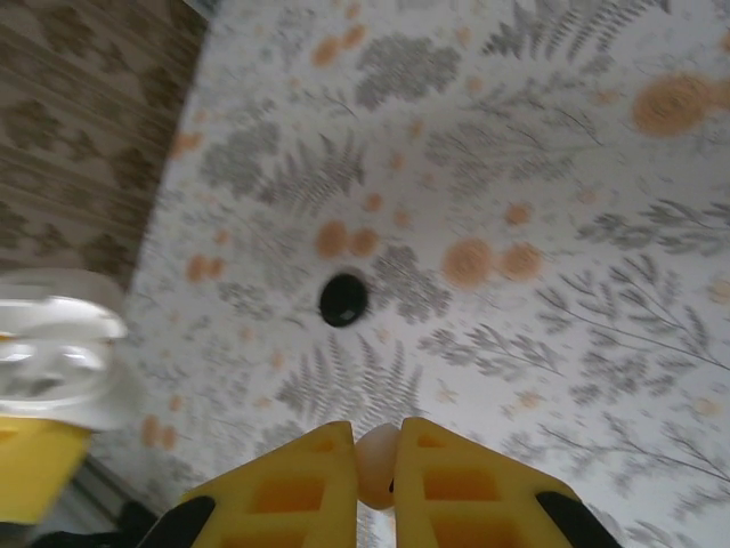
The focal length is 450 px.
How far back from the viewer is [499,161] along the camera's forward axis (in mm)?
359

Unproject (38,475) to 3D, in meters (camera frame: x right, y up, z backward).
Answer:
(-0.095, -0.058, -0.126)

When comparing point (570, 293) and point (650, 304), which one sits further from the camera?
point (570, 293)

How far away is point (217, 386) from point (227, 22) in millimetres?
542

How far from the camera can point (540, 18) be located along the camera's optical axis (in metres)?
0.37

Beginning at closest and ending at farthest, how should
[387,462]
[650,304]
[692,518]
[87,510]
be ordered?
1. [387,462]
2. [692,518]
3. [650,304]
4. [87,510]

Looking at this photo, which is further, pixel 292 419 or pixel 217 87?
pixel 217 87

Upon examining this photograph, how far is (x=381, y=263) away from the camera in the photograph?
1.314 feet

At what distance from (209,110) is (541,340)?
0.56 metres

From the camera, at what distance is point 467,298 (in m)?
0.35

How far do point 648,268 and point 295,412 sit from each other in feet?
1.01

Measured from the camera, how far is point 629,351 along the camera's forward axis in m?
0.28

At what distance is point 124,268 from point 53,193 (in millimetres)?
147

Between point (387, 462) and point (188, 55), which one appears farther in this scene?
point (188, 55)

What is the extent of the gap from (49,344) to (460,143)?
33.7 cm

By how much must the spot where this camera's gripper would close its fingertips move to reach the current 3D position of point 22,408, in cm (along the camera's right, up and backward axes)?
(-9.4, -0.1, -2.5)

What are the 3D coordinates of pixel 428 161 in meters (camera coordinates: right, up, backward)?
(0.054, 0.100, -0.398)

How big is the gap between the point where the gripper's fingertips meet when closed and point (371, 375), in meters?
0.29

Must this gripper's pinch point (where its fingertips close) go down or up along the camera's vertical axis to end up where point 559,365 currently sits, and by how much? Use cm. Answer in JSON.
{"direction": "down", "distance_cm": 2.6}

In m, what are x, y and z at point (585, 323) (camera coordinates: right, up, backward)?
(0.144, -0.033, -0.294)

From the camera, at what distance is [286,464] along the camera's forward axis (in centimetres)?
7.3

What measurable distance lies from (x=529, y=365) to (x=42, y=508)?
27.3 cm

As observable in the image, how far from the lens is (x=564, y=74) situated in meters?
0.34

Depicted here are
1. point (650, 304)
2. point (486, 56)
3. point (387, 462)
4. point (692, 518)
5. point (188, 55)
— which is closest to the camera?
point (387, 462)

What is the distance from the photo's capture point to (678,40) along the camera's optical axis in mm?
304

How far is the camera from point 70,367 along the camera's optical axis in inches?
4.84

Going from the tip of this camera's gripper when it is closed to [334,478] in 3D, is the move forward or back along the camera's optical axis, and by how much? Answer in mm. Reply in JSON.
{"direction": "back", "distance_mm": 25}
